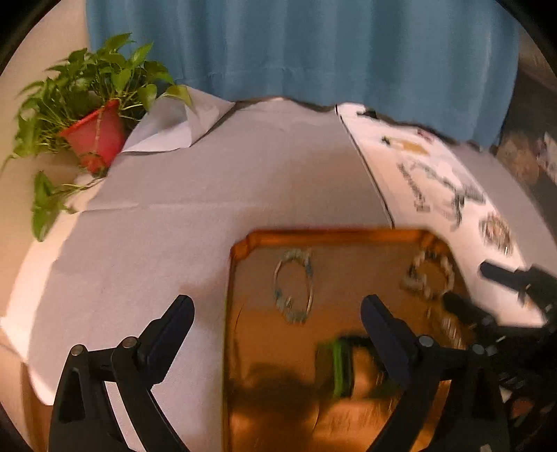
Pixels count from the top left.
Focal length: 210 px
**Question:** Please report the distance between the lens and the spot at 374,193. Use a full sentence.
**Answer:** Judging by eye, the spot at 374,193 is 281 millimeters from the camera.

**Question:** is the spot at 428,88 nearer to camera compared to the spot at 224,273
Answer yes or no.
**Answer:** No.

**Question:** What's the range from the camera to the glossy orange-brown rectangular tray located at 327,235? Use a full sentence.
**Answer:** The glossy orange-brown rectangular tray located at 327,235 has a depth from the camera of 221 millimeters.

